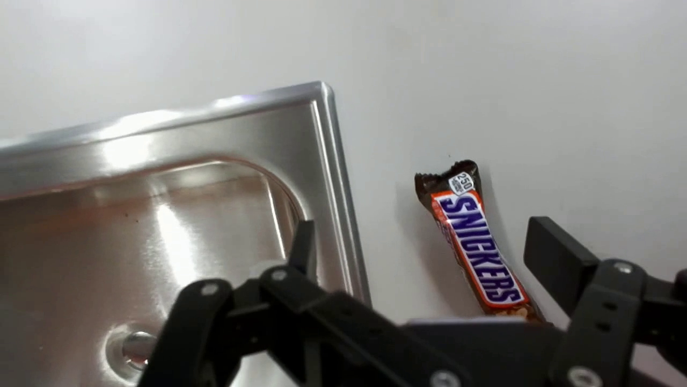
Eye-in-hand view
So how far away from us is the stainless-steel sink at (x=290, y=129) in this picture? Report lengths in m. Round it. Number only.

0.23

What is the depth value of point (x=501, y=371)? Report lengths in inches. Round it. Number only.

3

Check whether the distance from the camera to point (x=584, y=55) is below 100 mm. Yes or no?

no

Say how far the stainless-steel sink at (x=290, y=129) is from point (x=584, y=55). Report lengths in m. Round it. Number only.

0.19

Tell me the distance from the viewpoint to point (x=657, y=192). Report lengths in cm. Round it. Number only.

27

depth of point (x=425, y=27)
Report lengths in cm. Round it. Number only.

25

